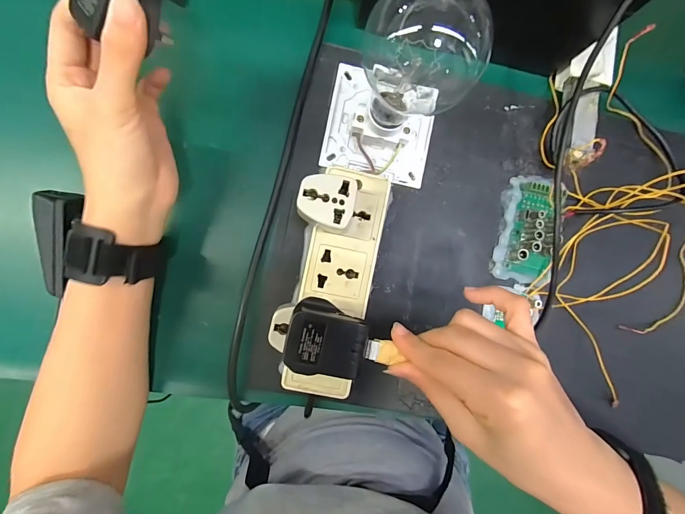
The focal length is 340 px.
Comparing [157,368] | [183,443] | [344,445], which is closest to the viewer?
[157,368]

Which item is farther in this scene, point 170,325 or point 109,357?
point 170,325

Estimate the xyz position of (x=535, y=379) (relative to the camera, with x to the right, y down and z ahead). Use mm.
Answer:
(93, 59, 166)

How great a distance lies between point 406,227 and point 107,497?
0.293 metres

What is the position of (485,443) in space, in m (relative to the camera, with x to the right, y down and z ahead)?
(0.074, 0.096, 0.178)

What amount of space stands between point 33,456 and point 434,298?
0.299 meters

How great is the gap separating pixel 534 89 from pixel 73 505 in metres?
0.461

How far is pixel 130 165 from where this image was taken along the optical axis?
20.2cm

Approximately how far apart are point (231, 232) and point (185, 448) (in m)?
0.832

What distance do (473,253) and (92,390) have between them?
0.299 m

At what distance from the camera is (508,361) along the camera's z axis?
174mm

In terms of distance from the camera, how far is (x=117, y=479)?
25.1 centimetres

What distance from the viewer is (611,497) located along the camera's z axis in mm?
183

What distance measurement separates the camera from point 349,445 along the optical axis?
14.22 inches

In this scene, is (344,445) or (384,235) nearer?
(384,235)

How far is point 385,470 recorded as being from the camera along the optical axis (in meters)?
0.341

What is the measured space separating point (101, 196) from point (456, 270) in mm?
260

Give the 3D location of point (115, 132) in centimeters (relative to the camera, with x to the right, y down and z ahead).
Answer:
(-12.5, -6.9, 19.0)

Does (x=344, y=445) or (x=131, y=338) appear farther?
(x=344, y=445)

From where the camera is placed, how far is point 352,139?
0.288 m

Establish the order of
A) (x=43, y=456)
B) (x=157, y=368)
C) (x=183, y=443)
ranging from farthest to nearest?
(x=183, y=443) → (x=157, y=368) → (x=43, y=456)

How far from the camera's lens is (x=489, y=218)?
0.994 ft

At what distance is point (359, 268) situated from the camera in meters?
0.261
